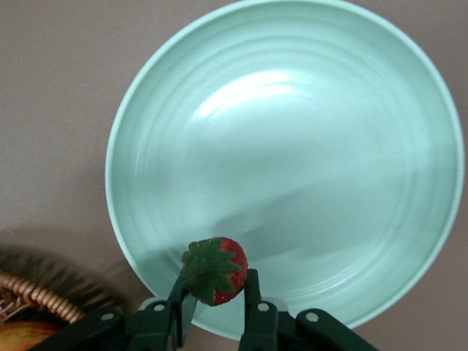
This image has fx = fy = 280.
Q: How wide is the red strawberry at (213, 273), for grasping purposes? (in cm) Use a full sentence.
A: Edge to edge, the red strawberry at (213, 273) spans 3.0 cm.
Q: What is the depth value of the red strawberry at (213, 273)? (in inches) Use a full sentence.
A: In this image, the depth of the red strawberry at (213, 273) is roughly 4.9 in.
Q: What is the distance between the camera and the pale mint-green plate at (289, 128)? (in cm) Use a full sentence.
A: The pale mint-green plate at (289, 128) sits 17.0 cm from the camera.
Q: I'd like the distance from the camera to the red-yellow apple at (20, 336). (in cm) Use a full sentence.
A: The red-yellow apple at (20, 336) is at a depth of 15.6 cm.
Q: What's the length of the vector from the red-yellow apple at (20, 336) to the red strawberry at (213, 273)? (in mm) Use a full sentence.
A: The estimated distance from the red strawberry at (213, 273) to the red-yellow apple at (20, 336) is 123 mm.
